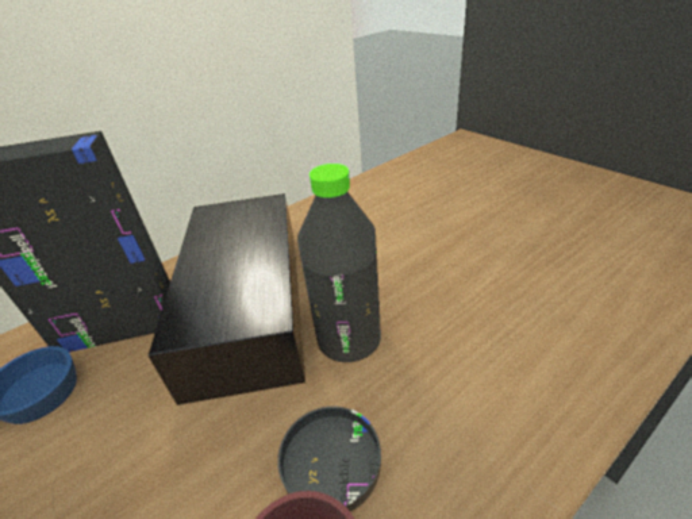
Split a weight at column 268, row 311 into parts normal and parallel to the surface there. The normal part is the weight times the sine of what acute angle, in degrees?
90°
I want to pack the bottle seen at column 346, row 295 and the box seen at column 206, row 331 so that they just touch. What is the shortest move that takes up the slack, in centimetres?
1.4 cm
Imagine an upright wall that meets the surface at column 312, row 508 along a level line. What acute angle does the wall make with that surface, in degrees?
3°
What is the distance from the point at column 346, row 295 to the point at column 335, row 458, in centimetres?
12.6 cm
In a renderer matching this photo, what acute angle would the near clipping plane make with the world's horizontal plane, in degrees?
53°
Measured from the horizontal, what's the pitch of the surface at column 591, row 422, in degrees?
0°
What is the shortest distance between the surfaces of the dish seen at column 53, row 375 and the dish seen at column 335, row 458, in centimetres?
21.7 cm
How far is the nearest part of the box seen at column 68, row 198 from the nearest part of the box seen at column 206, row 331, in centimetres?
1.7 cm
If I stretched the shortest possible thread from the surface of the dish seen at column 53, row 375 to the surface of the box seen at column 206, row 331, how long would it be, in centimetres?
9.9 cm
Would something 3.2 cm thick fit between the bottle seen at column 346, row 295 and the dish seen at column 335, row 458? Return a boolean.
True
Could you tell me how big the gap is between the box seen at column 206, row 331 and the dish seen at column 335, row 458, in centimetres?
3.9 cm
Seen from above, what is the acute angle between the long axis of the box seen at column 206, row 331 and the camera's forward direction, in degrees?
5°
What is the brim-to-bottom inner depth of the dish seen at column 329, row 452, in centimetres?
1.2 cm
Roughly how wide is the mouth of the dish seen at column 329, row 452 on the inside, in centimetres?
7.4 cm
